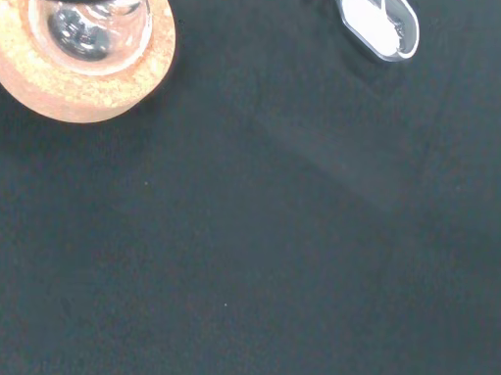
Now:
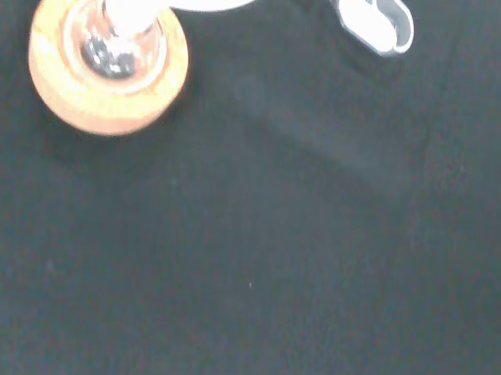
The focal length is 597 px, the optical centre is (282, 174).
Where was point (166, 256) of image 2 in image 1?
[129, 269]
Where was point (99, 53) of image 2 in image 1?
[70, 27]
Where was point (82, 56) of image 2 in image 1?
[49, 28]
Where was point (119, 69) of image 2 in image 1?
[92, 47]
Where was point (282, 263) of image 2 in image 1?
[261, 284]
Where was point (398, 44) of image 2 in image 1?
[402, 50]
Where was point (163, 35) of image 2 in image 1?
[149, 15]
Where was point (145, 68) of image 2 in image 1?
[124, 49]
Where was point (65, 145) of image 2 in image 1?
[19, 131]
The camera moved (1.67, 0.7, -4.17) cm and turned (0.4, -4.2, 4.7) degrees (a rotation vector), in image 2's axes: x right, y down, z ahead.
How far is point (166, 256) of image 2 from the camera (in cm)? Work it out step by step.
In image 1: (129, 269)
Lens distortion: small
Without the rotation = (129, 269) rotated by (-0.4, 4.2, -4.7) degrees = (183, 282)
Disparity in y = 282 - 256 = 26 px
Pixels from centre = 282 - 174 = 108 px
Depth = (focal length * move down - pixels from centre * move ahead) / disparity = (597 * 0.7 - 108 * (-4.17)) / 26 = (417.9 - (-450.36)) / 26 = 868.26 / 26 = 33.4 cm
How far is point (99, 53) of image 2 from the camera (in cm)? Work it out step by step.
In image 1: (70, 27)
Lens distortion: small
Without the rotation = (70, 27) rotated by (-0.4, 4.2, -4.7) degrees = (108, 50)
Disparity in x = 108 - 99 = 9 px, too small to triangulate
Estimated depth: about 30.2 cm
